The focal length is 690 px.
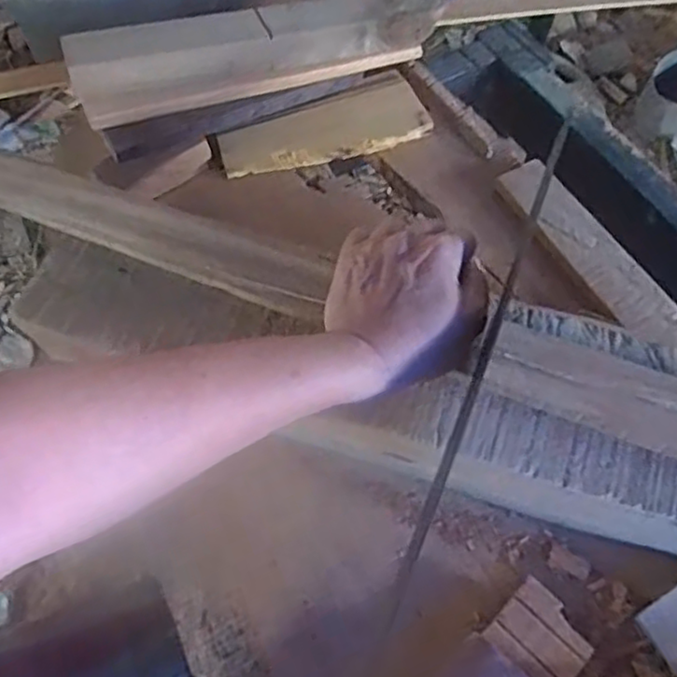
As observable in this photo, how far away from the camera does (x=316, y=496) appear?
0.48 m

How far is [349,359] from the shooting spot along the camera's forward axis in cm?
37.2

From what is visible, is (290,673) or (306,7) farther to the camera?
(306,7)

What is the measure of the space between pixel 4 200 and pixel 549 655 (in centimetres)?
45.9

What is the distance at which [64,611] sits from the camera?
0.50 meters

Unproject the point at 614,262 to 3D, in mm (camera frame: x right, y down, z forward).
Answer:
(214, -61, 548)

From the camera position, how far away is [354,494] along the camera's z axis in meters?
0.48

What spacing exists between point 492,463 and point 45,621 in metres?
0.33

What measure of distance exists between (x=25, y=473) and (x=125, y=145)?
1.193 ft

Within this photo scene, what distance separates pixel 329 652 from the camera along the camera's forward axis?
437mm

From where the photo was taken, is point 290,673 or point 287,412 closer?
point 287,412

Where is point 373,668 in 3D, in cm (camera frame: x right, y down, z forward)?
(1.9, 19.2, 43.1)

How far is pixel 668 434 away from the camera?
1.318 ft

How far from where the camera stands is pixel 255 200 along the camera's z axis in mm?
602

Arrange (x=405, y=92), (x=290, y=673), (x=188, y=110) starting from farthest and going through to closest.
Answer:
(x=405, y=92)
(x=188, y=110)
(x=290, y=673)

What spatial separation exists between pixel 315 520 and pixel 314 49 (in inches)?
15.63

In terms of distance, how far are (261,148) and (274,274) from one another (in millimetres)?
204

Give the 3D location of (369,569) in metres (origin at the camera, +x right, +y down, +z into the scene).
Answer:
(0.018, 0.145, 0.460)

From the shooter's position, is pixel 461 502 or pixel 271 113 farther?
pixel 271 113

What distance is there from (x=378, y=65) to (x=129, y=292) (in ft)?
1.11

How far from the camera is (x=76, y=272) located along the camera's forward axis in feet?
1.53

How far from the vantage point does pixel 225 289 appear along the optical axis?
0.45 m

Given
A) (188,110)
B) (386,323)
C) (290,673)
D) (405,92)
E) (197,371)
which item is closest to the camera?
(197,371)
